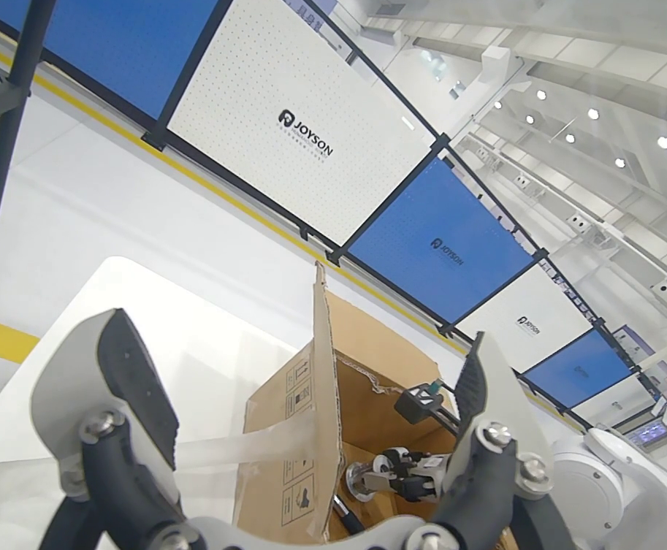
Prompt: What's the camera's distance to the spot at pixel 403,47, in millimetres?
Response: Its depth is about 6095 millimetres.

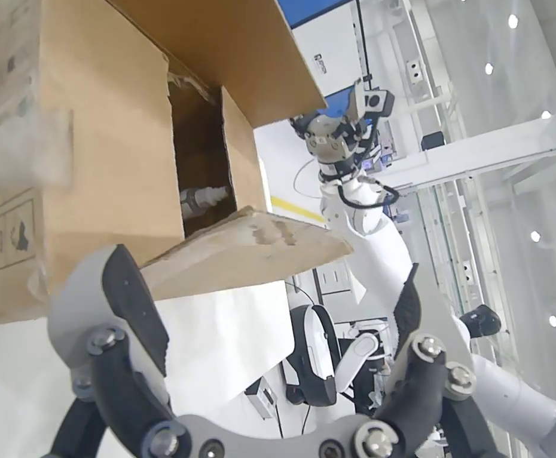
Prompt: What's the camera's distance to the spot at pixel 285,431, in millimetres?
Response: Its depth is about 1707 millimetres.

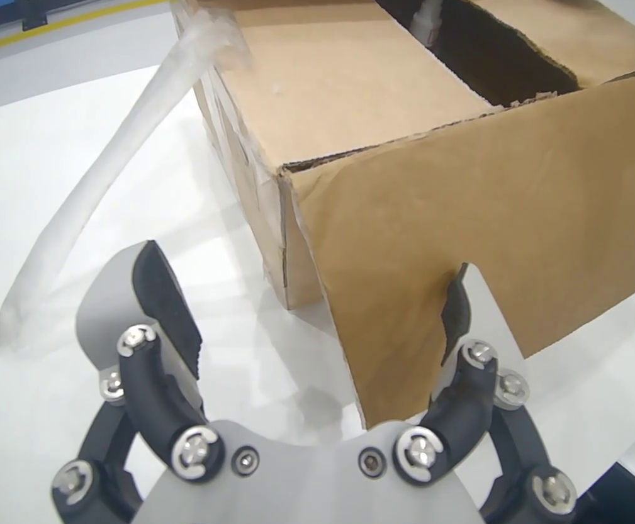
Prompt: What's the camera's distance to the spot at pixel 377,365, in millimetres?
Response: Its depth is about 130 millimetres.

